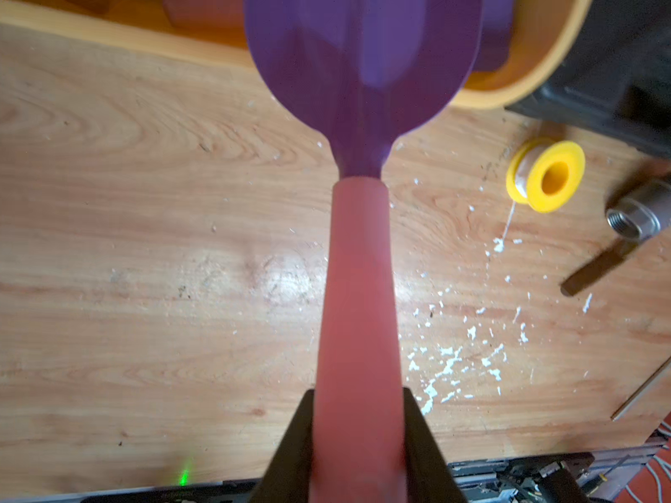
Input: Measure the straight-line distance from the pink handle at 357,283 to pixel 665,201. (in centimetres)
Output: 34.6 centimetres
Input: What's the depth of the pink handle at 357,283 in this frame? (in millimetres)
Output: 81 millimetres
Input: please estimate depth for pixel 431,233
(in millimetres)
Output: 263 millimetres
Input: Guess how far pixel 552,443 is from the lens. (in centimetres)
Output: 47.9 centimetres
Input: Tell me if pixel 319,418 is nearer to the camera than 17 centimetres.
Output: yep
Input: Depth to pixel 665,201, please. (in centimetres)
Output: 24.0 centimetres
